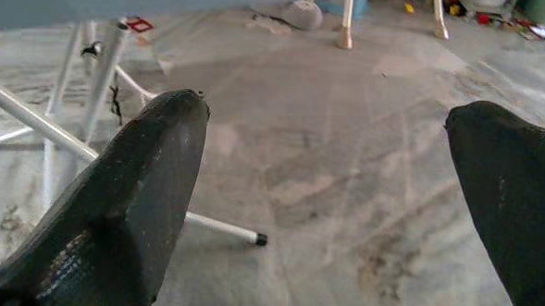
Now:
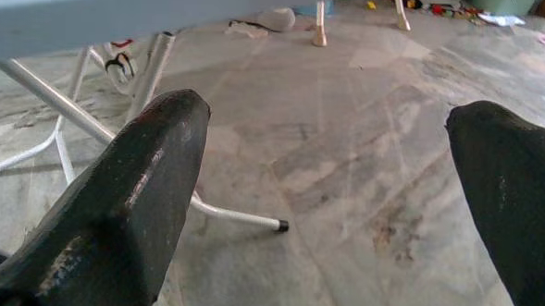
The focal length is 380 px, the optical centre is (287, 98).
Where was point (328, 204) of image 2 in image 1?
[317, 222]
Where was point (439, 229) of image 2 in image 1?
[436, 268]
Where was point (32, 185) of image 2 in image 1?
[24, 164]
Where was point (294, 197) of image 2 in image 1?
[281, 209]
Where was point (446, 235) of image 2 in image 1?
[443, 276]
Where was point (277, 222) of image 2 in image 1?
[254, 235]
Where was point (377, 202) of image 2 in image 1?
[370, 227]
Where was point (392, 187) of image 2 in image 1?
[392, 212]
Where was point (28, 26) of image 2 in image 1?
out of view
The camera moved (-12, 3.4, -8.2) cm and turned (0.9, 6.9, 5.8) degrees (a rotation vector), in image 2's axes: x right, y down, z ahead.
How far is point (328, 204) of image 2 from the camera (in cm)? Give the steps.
In image 1: (317, 222)
Lens distortion: small
With the camera's turn undone = (317, 222) rotated by (-0.9, -6.9, -5.8) degrees = (284, 227)
Parallax in x = 284 − 328 = -44 px
Pixels from centre = 284 − 287 = -3 px
Depth = (focal length × move right − pixels from centre × move ahead) / parallax = (380 × (-12) − (-3) × (-8.2)) / (-44) = (-4560 − 24.6) / (-44) = -4584.6 / (-44) = 104.2 cm
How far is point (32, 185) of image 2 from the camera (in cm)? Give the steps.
In image 1: (24, 164)
Lens distortion: small
With the camera's turn undone = (24, 164) rotated by (-0.9, -6.9, -5.8) degrees = (-42, 208)
Parallax in x = -42 − 32 = -74 px
Pixels from centre = -42 − 287 = -329 px
Depth = (focal length × move right − pixels from centre × move ahead) / parallax = (380 × (-12) − (-329) × (-8.2)) / (-74) = (-4560 − 2697.8) / (-74) = -7257.8 / (-74) = 98.1 cm
